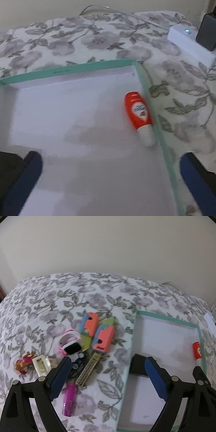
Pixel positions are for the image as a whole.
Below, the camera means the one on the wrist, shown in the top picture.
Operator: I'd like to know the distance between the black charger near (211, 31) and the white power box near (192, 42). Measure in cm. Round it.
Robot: Approximately 5 centimetres.
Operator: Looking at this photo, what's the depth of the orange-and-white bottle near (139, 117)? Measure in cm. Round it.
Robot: Approximately 21 centimetres.
